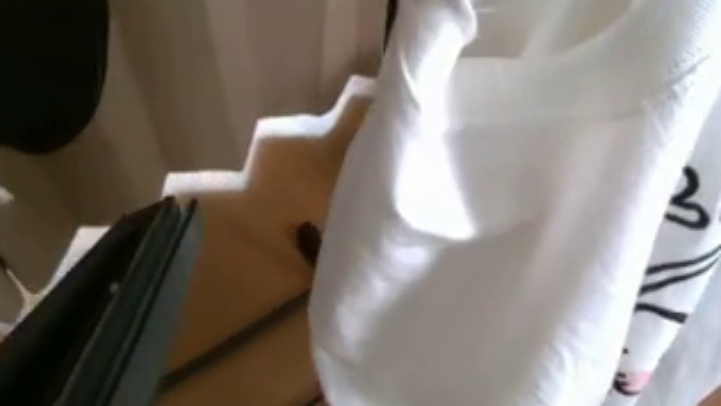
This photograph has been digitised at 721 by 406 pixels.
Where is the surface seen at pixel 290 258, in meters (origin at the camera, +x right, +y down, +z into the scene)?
(-0.122, 0.100, 1.318)

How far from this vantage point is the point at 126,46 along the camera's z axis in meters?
1.068

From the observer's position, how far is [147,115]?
3.892ft

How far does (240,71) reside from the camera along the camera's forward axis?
122.1cm

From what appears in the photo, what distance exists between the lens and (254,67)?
4.025ft

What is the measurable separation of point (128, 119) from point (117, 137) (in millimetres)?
38

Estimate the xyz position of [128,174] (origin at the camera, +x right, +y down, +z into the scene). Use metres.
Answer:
(-0.385, -0.046, 1.261)

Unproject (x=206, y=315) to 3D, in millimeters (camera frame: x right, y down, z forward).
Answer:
(-257, 191, 1245)

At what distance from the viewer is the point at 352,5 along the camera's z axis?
1.238 metres

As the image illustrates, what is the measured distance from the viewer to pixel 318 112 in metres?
1.398

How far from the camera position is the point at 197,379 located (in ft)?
3.880

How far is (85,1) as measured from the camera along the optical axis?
0.583m

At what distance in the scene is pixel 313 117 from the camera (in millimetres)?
1410
